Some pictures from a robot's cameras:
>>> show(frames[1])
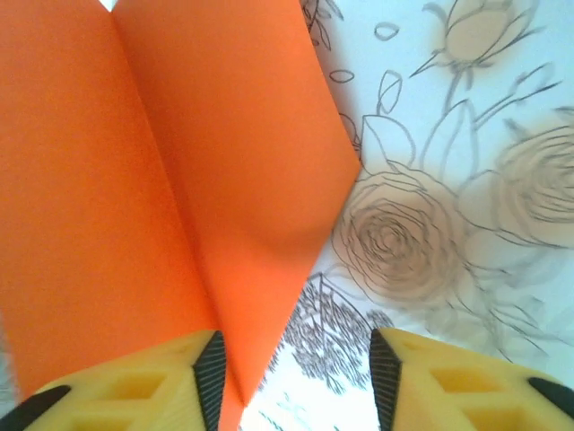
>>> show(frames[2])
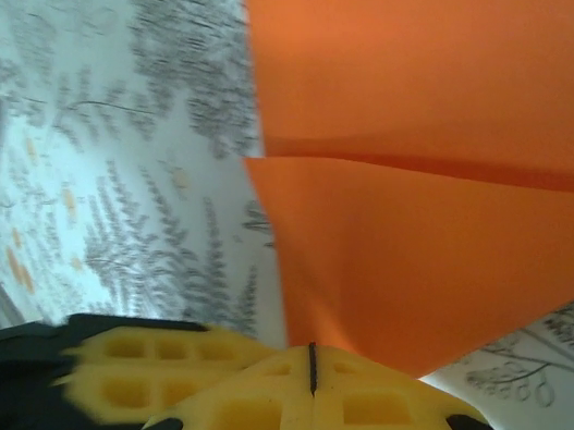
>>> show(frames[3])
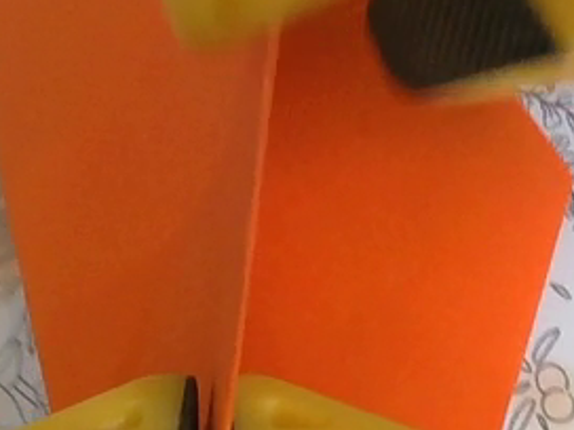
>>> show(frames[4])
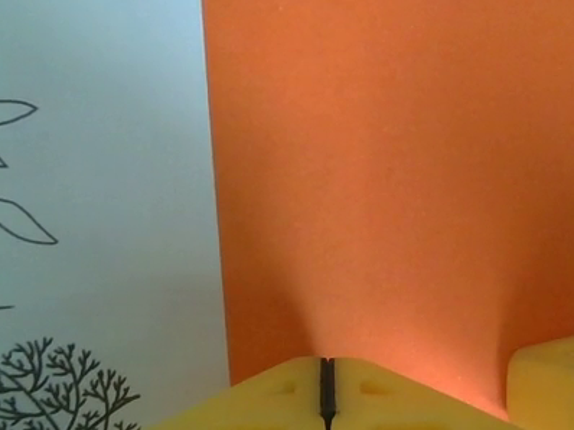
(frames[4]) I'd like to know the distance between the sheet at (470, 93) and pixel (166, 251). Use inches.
Around 2 in, point to point.
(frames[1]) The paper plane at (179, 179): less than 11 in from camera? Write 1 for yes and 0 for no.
1
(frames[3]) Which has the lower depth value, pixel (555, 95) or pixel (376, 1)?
Pixel (376, 1), I think.
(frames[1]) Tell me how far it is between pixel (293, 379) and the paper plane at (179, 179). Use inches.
About 4 in.
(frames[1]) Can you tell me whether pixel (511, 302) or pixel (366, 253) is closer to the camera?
Pixel (511, 302) is closer to the camera.
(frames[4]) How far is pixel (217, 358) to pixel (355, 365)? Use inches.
roughly 1 in
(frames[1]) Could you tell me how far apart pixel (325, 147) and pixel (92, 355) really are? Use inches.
My estimate is 3 in.
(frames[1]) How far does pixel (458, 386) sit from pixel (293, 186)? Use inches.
I'd say 3 in.
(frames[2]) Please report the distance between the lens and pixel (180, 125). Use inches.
Pixel (180, 125) sits about 6 in away.
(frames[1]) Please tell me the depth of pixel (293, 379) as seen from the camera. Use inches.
Pixel (293, 379) sits about 6 in away.
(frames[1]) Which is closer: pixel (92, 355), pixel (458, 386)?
That would be pixel (458, 386).
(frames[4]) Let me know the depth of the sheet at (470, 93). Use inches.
Somewhere near 4 in.
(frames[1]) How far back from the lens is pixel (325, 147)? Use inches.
4 in from the camera.
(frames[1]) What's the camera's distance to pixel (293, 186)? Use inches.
Somewhere near 4 in.
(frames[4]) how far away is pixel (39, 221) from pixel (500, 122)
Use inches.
Estimated: 3 in.
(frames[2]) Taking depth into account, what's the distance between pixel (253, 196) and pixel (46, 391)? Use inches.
That's roughly 3 in.
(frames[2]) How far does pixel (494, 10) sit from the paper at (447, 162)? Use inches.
Somewhere around 1 in.
